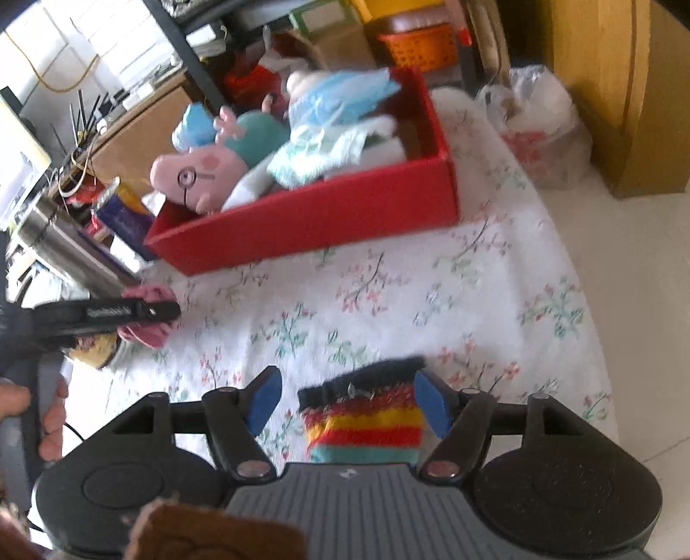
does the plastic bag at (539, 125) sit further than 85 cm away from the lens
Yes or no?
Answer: no
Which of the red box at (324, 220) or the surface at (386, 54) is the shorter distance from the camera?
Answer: The red box at (324, 220) is nearer.
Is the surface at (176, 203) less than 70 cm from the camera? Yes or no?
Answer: yes
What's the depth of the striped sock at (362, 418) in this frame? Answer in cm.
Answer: Roughly 17.0 cm from the viewpoint.
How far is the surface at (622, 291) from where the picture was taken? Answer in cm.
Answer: 40.7 cm or so.
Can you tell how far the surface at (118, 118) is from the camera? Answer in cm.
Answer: Approximately 60.1 cm.
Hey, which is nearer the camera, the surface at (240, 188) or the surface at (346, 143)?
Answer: I'd say the surface at (346, 143).
